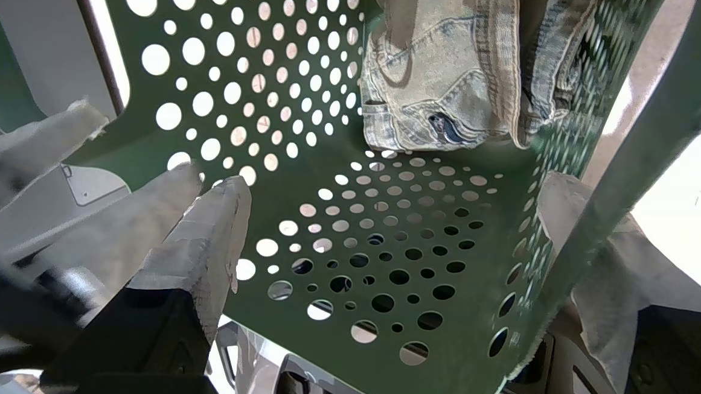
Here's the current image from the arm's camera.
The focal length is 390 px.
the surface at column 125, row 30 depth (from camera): 0.234 meters.
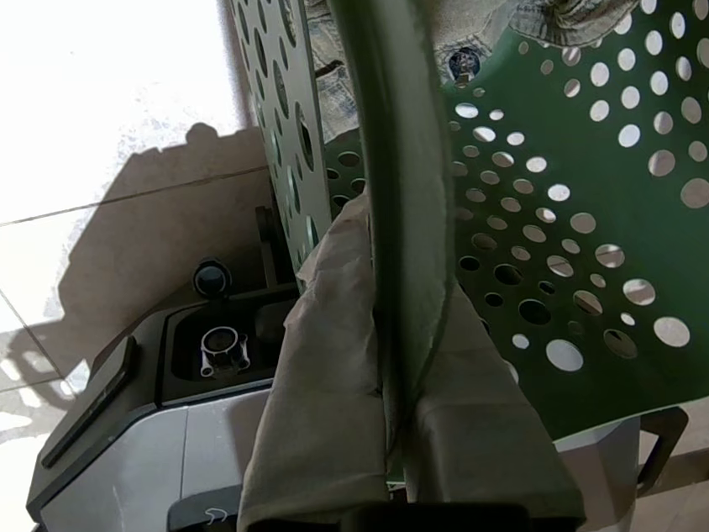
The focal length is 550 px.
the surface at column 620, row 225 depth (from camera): 0.267 meters.
